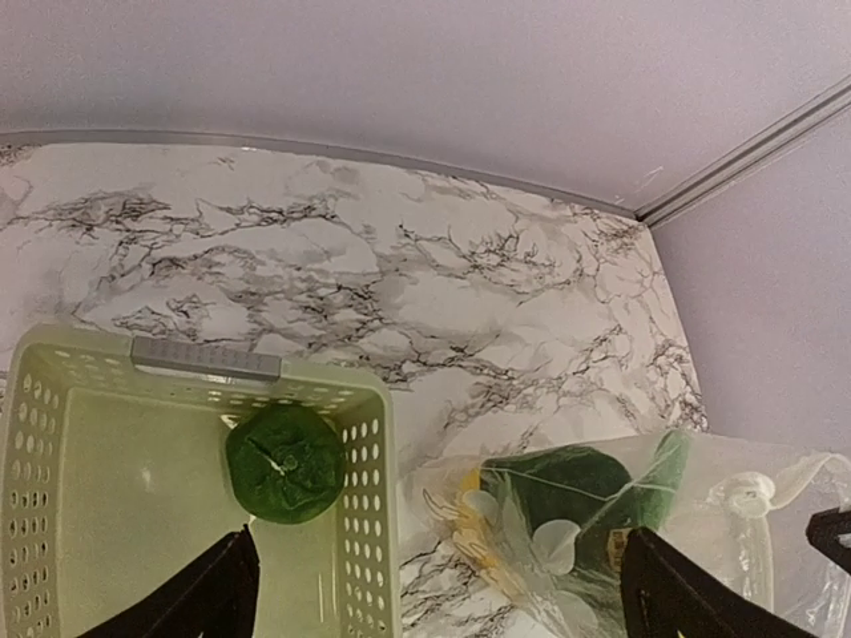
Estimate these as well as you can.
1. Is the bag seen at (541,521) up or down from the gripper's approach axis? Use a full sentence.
In the tool frame, pointing straight at the bag seen at (541,521) requires the gripper to move down.
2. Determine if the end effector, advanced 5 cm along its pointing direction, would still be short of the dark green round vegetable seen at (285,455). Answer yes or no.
yes
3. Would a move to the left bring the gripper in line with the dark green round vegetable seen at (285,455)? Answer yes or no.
yes
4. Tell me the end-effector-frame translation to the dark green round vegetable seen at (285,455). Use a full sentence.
Using the gripper's own axes, the move from the fingertips to the dark green round vegetable seen at (285,455) is 0.084 m left, 0.075 m down and 0.121 m forward.
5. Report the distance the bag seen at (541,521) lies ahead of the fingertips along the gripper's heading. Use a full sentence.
The forward offset of the bag seen at (541,521) from the gripper's fingertips along the gripper's pointing direction is 0.083 m.
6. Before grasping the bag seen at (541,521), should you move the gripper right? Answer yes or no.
yes
